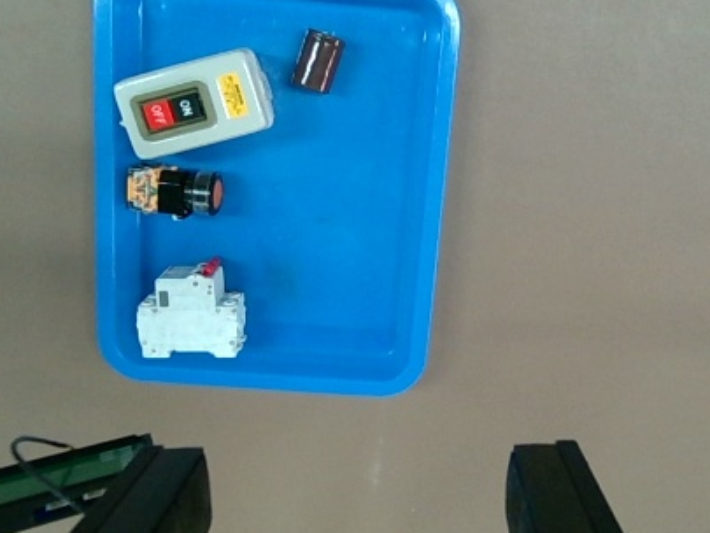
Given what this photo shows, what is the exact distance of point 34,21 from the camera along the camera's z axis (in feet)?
1.697

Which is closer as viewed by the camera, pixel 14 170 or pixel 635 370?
pixel 14 170

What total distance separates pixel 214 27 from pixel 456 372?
34.7 cm

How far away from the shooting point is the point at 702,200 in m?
0.544

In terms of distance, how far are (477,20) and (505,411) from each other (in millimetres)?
336

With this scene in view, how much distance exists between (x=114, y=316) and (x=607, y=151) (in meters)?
0.416

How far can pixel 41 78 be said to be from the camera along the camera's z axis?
53.0cm

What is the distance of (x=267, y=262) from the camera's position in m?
0.570

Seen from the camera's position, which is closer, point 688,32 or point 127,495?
point 127,495

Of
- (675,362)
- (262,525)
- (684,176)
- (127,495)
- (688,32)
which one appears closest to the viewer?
(127,495)

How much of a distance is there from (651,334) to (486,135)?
9.04 inches

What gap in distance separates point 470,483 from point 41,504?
0.366m

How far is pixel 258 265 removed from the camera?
1.872 ft

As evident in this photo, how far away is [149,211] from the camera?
20.80 inches

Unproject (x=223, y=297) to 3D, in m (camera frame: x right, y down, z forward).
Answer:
(-0.106, 0.024, 0.563)

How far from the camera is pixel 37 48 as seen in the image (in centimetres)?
52.3

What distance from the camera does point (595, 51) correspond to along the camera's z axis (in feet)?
1.676

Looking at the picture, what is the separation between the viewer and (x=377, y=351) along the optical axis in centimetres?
58.6

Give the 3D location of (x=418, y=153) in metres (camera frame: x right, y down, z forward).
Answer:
(0.050, -0.089, 0.529)

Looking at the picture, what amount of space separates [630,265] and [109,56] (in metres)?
0.444

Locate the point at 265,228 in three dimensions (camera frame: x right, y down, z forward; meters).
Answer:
(-0.072, -0.032, 0.561)

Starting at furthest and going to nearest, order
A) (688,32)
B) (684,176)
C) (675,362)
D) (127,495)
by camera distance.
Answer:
(675,362) > (684,176) > (688,32) > (127,495)

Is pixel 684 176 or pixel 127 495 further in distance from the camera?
pixel 684 176
